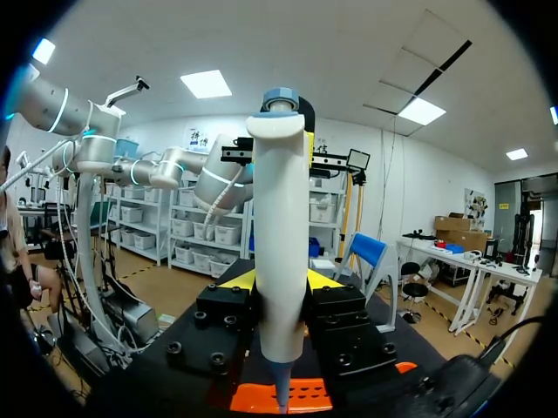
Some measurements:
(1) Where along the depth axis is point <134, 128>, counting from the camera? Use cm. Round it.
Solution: That's 296 cm.
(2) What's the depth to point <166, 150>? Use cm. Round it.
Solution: That's 68 cm.
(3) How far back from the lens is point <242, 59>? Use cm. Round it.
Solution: Point <242, 59> sits about 153 cm away.
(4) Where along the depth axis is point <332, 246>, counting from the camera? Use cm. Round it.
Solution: About 260 cm.
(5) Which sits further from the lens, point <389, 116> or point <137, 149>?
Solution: It would be point <137, 149>.
